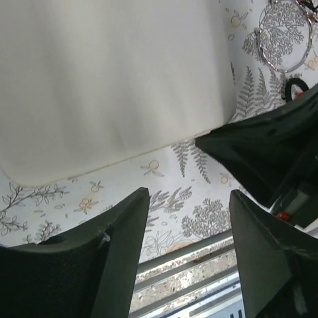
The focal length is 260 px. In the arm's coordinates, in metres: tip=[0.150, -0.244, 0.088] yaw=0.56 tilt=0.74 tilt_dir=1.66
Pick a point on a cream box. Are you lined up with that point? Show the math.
Cream box: at (98, 86)
Where the gripper would land if lowered straight down: (150, 163)
Error right in the image ~ -0.042 m
Error up in the image ~ 0.061 m
Image right, in the arm's axes = (cos(yaw), sin(yaw)) = (cos(0.56), sin(0.56)) = (0.847, 0.531)
Image up, in the arm's axes = (-sin(yaw), cos(yaw)) = (-0.531, 0.847)
Move = error right * image right + error up * image up = -0.042 * (0.847, 0.531) + 0.061 * (-0.531, 0.847) = (-0.068, 0.029) m
New position = tip + move = (0.150, -0.244) + (-0.068, 0.029) = (0.082, -0.215) m
Length of the move = sqrt((-0.068)**2 + 0.029**2) = 0.074 m
Lined up (within 0.02 m)? 0.074 >= 0.02, so no
